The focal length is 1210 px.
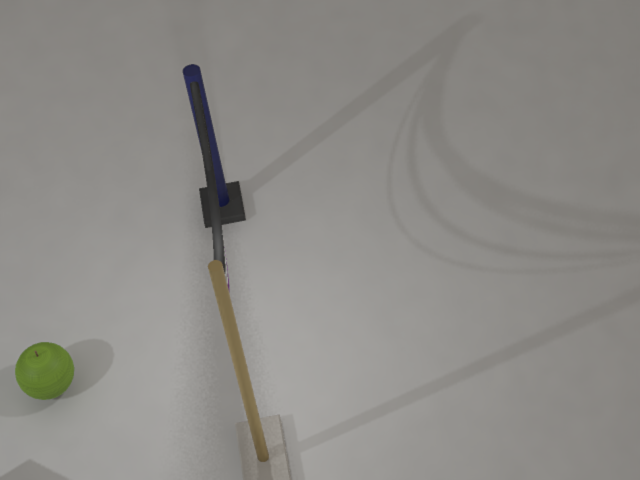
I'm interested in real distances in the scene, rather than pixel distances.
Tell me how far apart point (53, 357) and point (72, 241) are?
252mm

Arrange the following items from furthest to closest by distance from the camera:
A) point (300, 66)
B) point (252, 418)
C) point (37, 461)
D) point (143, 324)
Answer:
point (300, 66)
point (143, 324)
point (37, 461)
point (252, 418)

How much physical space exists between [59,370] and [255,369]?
0.812 feet

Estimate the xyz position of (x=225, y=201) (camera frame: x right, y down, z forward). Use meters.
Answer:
(-0.134, -0.055, 1.722)

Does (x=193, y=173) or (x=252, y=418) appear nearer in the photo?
(x=252, y=418)

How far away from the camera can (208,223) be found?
1715 millimetres

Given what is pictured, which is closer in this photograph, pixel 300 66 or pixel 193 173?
pixel 193 173

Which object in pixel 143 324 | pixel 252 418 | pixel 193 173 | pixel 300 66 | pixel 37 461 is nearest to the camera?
pixel 252 418

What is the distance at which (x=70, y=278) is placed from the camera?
1.69 meters

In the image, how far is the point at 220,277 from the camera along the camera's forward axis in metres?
1.18

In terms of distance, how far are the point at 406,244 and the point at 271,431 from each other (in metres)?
0.34

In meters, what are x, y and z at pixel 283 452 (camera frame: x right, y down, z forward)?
(-0.044, 0.257, 1.466)

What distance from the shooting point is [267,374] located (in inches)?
61.32

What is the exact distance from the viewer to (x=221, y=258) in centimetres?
126.8

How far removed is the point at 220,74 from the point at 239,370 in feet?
2.44

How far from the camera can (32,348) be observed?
5.038 ft

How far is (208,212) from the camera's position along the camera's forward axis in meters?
1.72

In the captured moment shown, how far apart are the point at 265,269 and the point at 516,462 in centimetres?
44.2

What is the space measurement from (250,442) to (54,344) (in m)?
0.29

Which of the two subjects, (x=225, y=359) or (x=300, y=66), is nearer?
(x=225, y=359)

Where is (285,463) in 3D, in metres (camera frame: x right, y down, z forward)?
(-0.041, 0.269, 1.456)

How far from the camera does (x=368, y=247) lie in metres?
1.68

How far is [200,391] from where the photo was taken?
155.0 cm
